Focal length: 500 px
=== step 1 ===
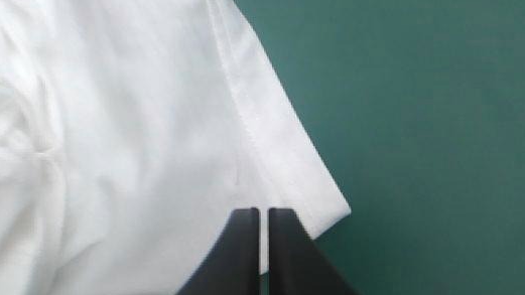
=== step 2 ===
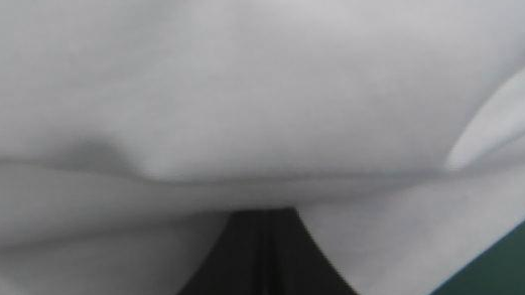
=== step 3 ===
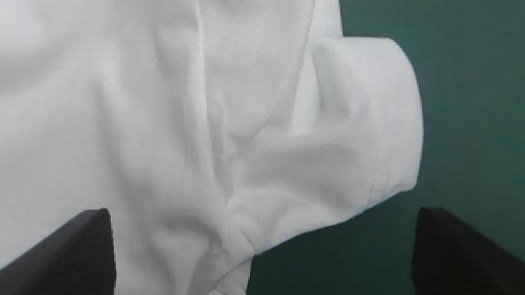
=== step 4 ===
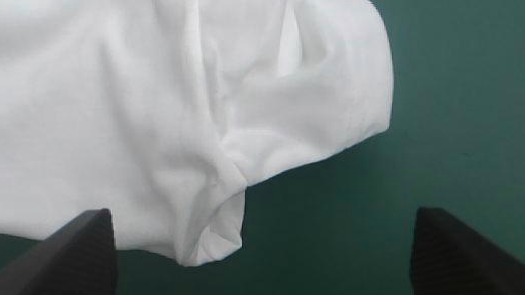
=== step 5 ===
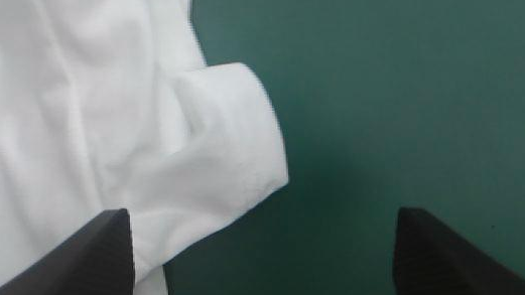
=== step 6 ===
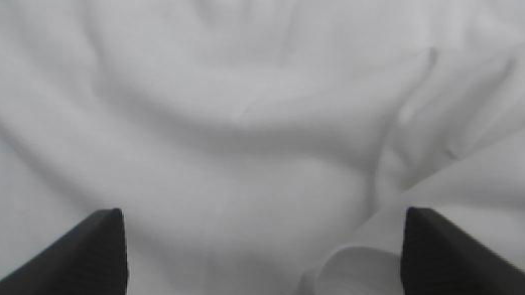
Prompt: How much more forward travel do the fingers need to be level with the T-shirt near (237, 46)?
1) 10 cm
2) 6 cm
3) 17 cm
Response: 1

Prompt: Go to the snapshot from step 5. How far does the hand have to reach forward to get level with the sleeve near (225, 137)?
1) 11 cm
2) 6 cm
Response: 2

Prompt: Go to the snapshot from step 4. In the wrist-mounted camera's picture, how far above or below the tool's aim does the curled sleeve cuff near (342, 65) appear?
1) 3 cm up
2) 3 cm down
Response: 1

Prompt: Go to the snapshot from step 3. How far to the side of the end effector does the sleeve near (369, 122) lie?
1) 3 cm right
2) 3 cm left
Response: 1

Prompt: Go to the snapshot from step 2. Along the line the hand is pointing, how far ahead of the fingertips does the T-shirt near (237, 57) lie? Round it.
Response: 1 cm

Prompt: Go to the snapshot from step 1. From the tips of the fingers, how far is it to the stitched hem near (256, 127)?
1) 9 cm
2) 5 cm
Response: 1

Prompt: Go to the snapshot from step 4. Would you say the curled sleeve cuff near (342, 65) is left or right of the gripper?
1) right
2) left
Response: 1

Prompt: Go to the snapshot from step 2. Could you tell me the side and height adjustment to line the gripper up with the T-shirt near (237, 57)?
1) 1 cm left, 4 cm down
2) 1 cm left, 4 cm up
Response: 2

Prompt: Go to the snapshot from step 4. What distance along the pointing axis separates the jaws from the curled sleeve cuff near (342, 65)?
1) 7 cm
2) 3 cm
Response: 1

